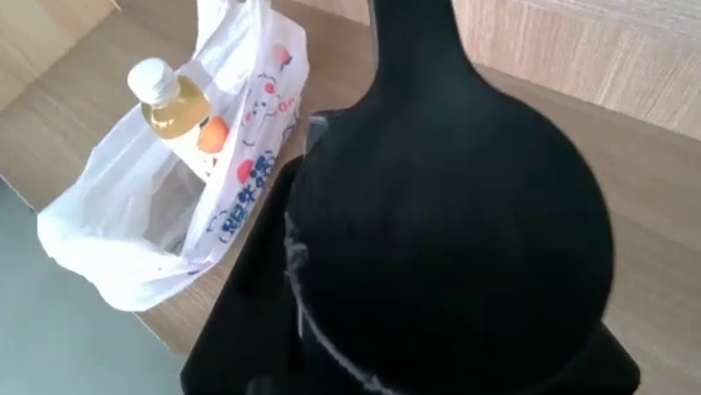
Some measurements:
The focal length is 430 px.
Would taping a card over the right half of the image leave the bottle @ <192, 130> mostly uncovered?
yes
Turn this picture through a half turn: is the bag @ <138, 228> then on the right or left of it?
right
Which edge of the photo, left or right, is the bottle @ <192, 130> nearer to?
left
